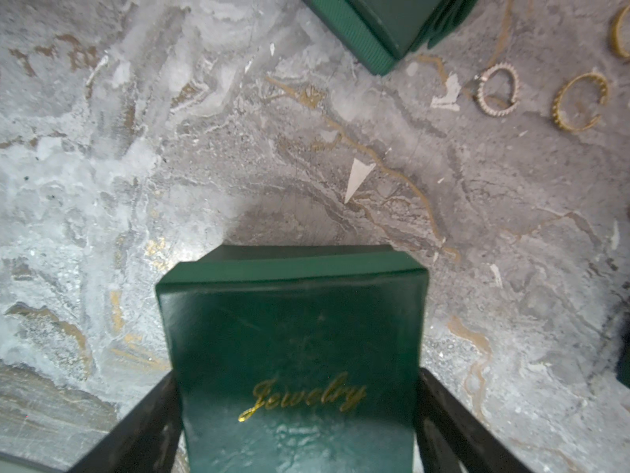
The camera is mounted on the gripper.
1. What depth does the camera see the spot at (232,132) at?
116 millimeters
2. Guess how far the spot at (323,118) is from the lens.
116 millimeters
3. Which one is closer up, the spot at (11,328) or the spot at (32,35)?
the spot at (32,35)
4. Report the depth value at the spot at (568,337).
147 millimeters
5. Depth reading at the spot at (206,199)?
123 millimeters
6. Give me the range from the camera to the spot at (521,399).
156 millimeters
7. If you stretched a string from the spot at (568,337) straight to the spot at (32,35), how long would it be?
286 millimeters
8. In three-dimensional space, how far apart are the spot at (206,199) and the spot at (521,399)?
198 millimeters
